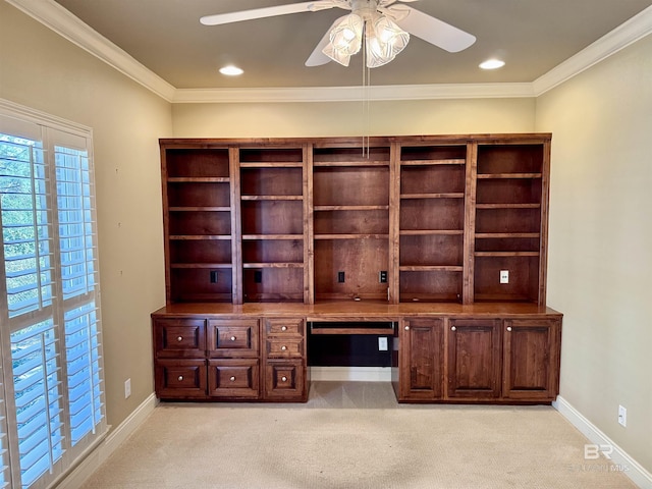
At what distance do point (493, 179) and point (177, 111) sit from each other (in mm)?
3065

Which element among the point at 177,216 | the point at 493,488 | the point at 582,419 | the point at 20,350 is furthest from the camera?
the point at 177,216

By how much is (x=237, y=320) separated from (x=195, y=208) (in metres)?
1.09

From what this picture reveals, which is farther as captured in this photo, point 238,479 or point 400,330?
point 400,330

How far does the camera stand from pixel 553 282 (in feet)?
10.4

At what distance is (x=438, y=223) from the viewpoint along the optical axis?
3.59 meters

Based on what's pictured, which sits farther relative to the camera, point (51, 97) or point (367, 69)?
point (367, 69)

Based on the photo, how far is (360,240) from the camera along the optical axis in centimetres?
363

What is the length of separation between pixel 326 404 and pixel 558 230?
244 centimetres

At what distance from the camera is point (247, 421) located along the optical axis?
115 inches

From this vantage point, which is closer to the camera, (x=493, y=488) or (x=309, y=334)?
(x=493, y=488)

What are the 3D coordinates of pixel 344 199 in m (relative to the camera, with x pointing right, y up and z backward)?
(0.18, 0.44, -3.63)

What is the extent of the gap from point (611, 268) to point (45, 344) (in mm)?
3412

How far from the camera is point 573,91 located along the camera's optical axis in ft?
9.43

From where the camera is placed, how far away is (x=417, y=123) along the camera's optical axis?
11.5 ft

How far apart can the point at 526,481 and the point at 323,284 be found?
84.7 inches

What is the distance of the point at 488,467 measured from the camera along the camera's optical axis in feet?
7.80

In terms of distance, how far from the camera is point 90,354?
2.29 metres

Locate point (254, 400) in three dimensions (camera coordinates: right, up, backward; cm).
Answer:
(-62, -134, -318)

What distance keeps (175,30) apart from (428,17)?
5.19ft

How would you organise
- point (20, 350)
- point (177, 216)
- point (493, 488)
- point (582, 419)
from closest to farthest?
point (20, 350) < point (493, 488) < point (582, 419) < point (177, 216)

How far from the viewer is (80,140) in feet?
7.33

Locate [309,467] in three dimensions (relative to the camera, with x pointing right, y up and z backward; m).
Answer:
(-0.11, -1.43, -2.39)
